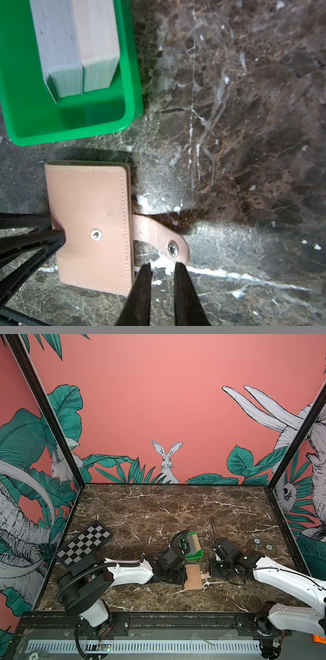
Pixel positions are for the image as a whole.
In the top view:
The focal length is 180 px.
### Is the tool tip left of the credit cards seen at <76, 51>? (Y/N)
N

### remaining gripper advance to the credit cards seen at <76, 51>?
Roughly 52 mm

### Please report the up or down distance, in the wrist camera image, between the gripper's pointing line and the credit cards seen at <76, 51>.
96 mm up

